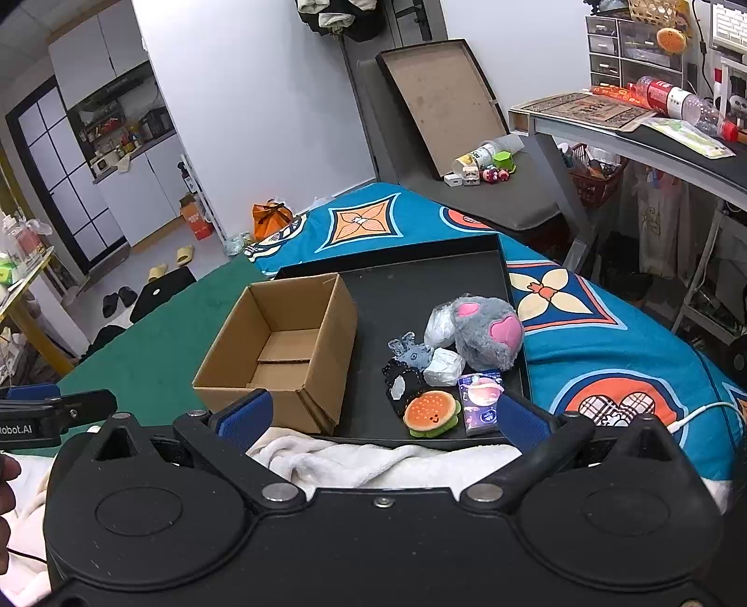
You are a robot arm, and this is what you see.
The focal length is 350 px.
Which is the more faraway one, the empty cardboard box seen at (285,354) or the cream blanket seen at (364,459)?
The empty cardboard box is deeper.
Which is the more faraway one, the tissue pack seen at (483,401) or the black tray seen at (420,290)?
The black tray is deeper.
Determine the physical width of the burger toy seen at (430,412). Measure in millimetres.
roughly 60 millimetres
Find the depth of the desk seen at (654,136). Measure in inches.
The camera is 12.0 inches from the desk seen at (654,136).
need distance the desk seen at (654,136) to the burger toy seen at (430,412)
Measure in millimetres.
About 451 millimetres, straight-line.
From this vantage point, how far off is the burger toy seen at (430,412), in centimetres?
Somewhere near 35.4 centimetres.
